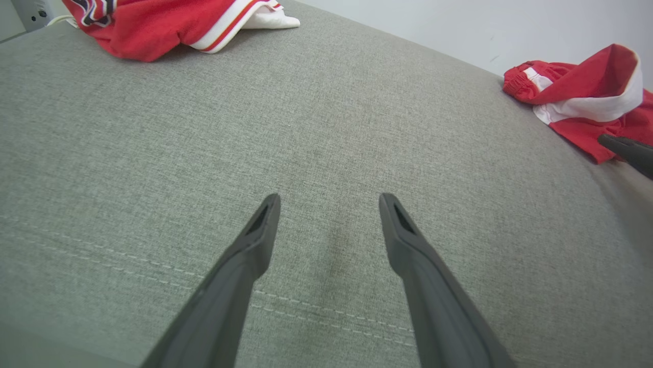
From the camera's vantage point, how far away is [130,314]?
0.356 ft

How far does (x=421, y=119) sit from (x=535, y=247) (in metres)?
0.126

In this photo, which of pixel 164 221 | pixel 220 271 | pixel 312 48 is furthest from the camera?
pixel 312 48

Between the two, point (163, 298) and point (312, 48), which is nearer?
point (163, 298)

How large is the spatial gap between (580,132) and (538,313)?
0.744 feet

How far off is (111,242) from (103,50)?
16.2cm

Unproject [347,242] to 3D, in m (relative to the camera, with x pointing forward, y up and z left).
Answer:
(0.145, -0.038, -0.013)

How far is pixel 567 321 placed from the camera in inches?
5.76

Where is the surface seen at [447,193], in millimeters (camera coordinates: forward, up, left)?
(177, -12, -87)

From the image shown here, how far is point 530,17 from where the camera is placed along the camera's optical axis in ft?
1.649

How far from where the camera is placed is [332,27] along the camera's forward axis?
31.3 centimetres

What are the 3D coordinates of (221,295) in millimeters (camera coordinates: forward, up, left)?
(64, -31, 27)

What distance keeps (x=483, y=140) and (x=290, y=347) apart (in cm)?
21.8

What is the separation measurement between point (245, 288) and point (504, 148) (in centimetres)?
24.2

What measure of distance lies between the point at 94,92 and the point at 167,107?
0.050 meters

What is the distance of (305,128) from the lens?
181mm

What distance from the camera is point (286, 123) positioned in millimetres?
180

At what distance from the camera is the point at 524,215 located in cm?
18.2

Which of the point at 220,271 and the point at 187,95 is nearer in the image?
the point at 220,271

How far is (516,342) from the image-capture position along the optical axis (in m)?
0.135

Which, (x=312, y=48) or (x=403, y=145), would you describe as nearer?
(x=403, y=145)

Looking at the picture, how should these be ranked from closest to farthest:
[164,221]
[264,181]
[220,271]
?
1. [220,271]
2. [164,221]
3. [264,181]

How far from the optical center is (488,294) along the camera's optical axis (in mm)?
145
